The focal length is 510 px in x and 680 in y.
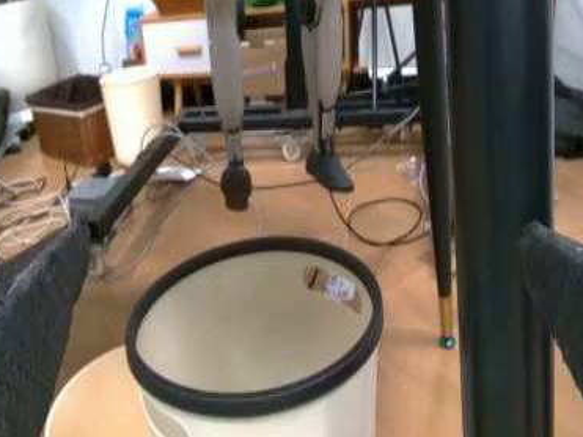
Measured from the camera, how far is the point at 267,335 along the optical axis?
1.853 ft

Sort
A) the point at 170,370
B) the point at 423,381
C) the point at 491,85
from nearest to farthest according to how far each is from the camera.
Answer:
the point at 491,85, the point at 170,370, the point at 423,381

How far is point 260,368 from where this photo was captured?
567 mm

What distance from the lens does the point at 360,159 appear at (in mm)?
1983

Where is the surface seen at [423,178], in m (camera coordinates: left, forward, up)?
(-0.451, 1.792, 0.104)

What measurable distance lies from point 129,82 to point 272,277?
160.5 cm

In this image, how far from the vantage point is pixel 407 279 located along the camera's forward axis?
4.309 ft

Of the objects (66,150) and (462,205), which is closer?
(462,205)

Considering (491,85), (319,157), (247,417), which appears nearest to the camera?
(491,85)

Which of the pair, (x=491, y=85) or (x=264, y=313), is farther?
(x=264, y=313)

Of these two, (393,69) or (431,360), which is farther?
(393,69)

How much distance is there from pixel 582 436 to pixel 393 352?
348 millimetres

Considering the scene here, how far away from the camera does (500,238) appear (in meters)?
0.260

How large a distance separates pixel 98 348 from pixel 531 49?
1.143m

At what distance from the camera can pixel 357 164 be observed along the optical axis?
194.9 cm

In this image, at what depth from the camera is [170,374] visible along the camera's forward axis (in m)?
0.489

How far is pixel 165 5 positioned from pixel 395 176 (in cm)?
124.1

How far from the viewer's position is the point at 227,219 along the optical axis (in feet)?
5.454

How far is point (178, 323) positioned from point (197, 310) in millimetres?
26

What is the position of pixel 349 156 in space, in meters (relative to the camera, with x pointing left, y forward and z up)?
(-0.223, 2.010, 0.182)

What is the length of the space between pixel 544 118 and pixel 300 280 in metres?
0.331

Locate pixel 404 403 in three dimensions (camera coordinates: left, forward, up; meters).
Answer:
(-0.213, 0.979, -0.262)

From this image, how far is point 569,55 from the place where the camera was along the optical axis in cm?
195.0
